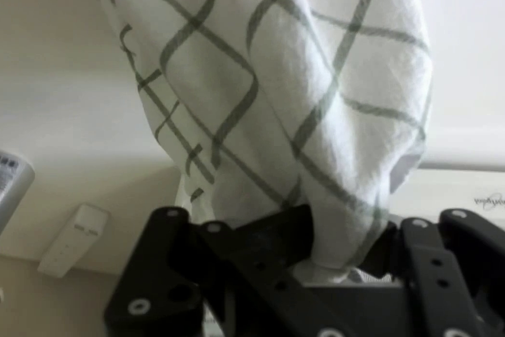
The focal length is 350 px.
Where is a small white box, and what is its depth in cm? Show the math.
Position in the image: (73, 240)
Edge pixels: (59, 231), (87, 251)
Size in the image = sqrt((87 - 59)**2 + (251 - 231)**2) = 34 px
True size ~ 4.9 cm
Distance = focal length * true size / size in the image = 350 * 4.9 / 34 = 50.4 cm
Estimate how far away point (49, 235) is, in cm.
54.8
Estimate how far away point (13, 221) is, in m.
0.53
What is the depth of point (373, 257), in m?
0.13
